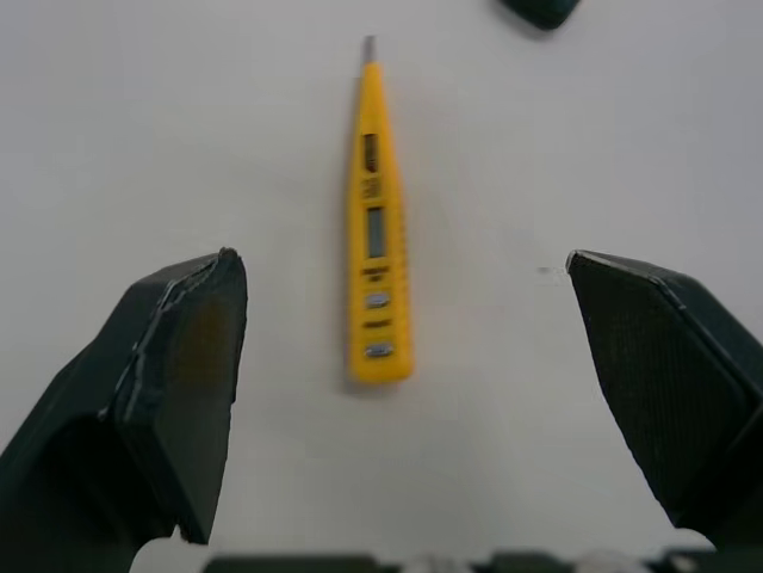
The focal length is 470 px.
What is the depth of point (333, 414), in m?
0.123
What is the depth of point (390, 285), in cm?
13.7
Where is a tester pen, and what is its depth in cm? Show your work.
Location: (378, 239)
Edges: (347, 211), (403, 210)
Size in the image = √((403 - 347)² + (211 - 210)²) = 56 px
Real size ≈ 1.7 cm
Distance = focal length · real size / size in the image = 470 · 1.7 / 56 = 14.3 cm
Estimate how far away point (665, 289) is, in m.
0.068
